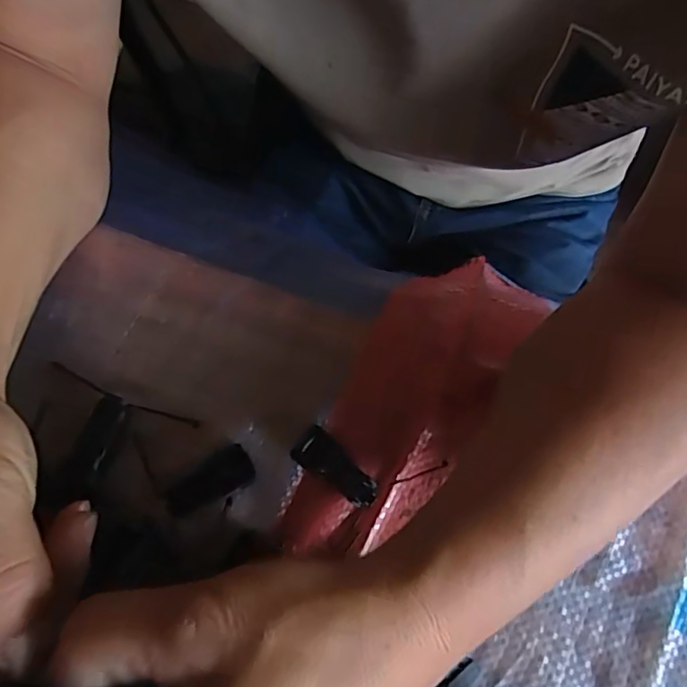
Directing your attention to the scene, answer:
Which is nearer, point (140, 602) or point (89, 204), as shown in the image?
point (140, 602)

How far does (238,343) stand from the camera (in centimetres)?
30.8

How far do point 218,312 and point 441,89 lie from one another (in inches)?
6.73

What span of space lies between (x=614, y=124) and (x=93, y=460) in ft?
0.963

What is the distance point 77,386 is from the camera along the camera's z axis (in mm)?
299

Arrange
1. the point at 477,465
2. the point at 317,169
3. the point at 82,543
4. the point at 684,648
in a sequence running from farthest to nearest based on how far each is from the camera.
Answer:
the point at 317,169 > the point at 684,648 > the point at 477,465 > the point at 82,543

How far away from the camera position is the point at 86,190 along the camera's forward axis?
304mm

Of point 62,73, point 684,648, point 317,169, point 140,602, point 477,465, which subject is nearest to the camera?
point 140,602

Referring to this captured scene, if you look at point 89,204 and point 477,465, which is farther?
point 89,204

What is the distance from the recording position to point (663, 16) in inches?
7.91

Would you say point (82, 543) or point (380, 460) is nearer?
point (82, 543)

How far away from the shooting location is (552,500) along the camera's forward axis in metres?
0.193

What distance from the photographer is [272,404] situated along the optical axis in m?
0.295

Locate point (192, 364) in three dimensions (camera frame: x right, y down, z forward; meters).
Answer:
(-0.083, 0.012, 0.306)

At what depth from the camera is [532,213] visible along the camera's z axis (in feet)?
1.459

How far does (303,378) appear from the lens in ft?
0.979

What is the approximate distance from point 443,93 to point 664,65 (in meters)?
0.111

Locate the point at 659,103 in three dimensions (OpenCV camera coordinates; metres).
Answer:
(0.127, -0.096, 0.216)

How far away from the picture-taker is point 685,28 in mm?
197

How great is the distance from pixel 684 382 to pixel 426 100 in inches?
7.57

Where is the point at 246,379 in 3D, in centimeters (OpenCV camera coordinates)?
(-5.3, 2.0, 30.2)

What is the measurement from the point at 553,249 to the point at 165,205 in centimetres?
30.5

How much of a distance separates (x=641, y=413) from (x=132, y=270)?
269 mm
